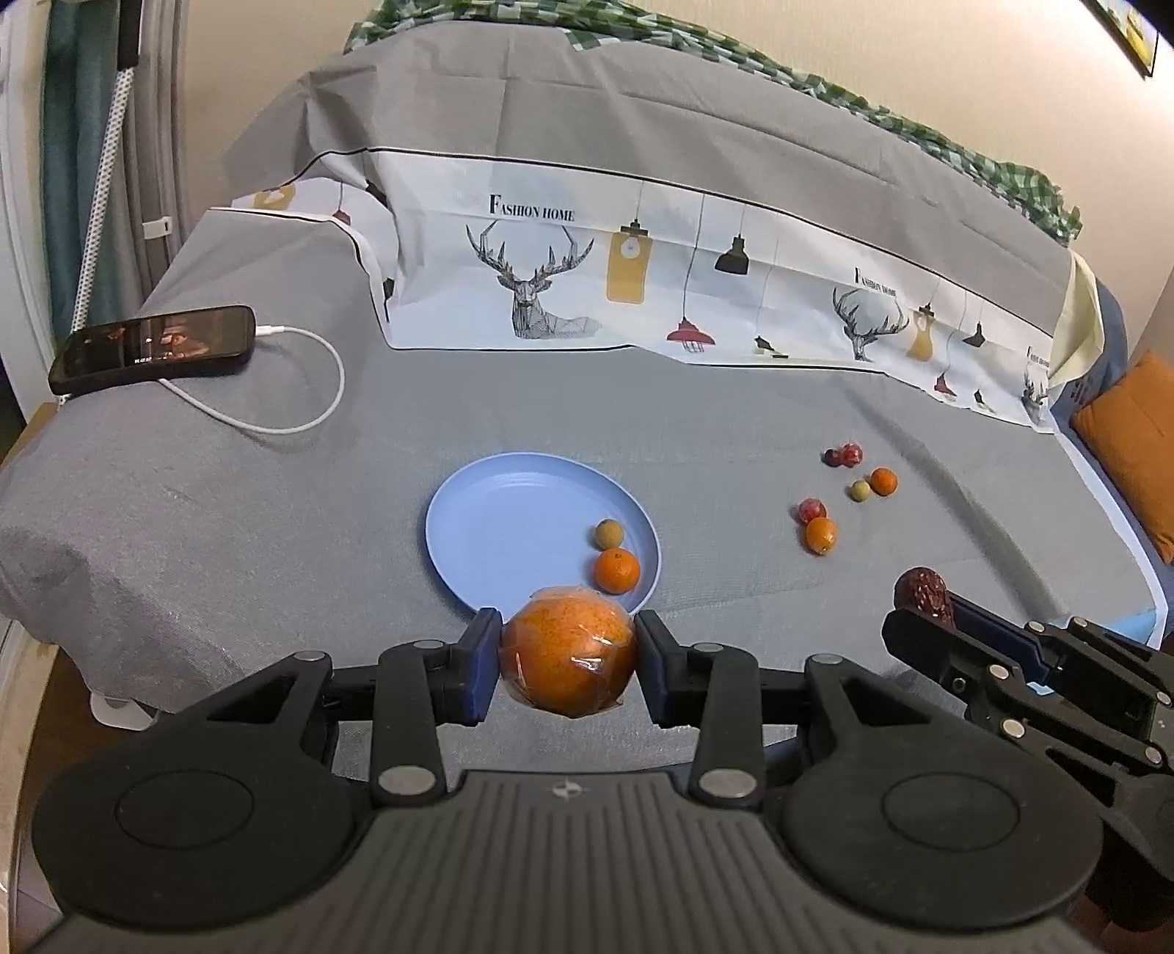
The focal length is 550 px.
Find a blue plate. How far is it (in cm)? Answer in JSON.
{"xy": [511, 521], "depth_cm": 46.7}
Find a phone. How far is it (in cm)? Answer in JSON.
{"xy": [210, 339], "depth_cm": 30.3}
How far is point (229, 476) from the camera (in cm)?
28.0
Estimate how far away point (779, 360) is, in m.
0.794
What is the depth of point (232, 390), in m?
0.307
